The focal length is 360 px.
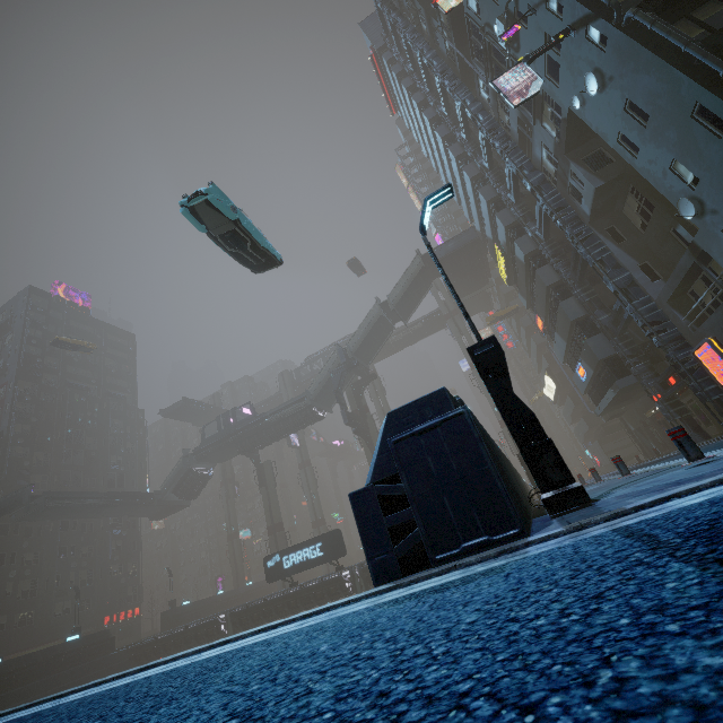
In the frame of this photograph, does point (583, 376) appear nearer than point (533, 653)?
No

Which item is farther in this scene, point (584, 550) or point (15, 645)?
point (15, 645)

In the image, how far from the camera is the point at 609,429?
4231cm

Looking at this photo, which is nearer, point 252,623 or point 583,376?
point 583,376

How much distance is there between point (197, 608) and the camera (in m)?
44.9

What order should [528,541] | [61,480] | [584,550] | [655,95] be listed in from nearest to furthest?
[584,550], [528,541], [655,95], [61,480]

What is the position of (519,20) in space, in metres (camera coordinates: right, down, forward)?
(7.52, -16.25, 17.25)

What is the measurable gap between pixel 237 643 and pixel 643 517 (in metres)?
3.98

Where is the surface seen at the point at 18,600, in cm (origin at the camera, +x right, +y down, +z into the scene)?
(-3720, 2592, 3922)

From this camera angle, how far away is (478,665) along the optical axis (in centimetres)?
105

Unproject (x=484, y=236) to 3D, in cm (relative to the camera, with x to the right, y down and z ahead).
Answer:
(1252, -1275, 3694)

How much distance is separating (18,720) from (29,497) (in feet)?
141

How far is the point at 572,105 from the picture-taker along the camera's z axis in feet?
57.8

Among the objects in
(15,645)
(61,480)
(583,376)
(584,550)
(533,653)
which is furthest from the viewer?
(61,480)

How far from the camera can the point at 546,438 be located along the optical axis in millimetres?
5676

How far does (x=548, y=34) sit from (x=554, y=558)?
23.4 m

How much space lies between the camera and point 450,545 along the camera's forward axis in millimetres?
4316

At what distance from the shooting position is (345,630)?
7.68ft

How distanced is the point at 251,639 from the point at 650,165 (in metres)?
20.1

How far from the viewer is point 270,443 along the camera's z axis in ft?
150

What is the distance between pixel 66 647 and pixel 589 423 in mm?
57734

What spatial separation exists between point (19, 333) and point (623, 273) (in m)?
69.1

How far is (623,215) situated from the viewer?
68.2ft
